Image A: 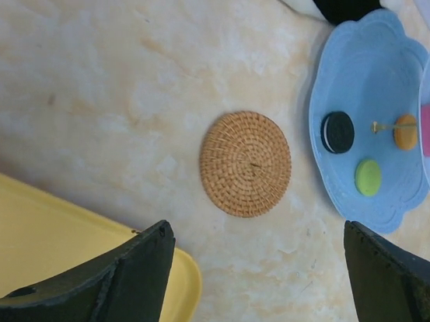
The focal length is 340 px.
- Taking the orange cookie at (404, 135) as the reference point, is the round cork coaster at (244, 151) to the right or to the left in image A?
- left
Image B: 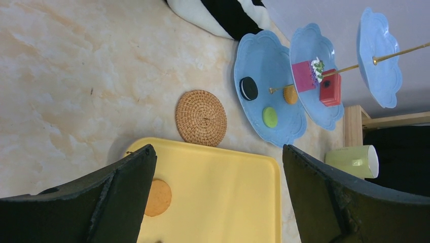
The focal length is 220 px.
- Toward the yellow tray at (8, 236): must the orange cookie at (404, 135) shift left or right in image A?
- left
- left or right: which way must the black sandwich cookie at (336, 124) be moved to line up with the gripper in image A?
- left
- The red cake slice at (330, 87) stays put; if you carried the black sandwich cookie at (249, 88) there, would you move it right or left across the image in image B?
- right
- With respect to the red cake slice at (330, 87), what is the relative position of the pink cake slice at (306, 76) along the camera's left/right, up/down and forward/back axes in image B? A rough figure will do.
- left by 3 in, up by 0 in and back by 3 in
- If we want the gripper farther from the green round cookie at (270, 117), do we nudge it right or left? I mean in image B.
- left
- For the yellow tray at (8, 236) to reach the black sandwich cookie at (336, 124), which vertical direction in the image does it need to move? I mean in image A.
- up
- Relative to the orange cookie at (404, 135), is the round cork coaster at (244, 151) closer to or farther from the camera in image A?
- closer
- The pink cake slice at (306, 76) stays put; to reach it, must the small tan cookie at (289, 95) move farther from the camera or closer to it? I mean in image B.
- closer
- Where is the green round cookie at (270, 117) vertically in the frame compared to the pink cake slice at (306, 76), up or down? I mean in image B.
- down
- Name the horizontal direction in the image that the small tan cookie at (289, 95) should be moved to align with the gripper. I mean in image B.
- left
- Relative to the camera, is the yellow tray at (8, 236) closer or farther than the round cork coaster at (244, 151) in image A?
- closer
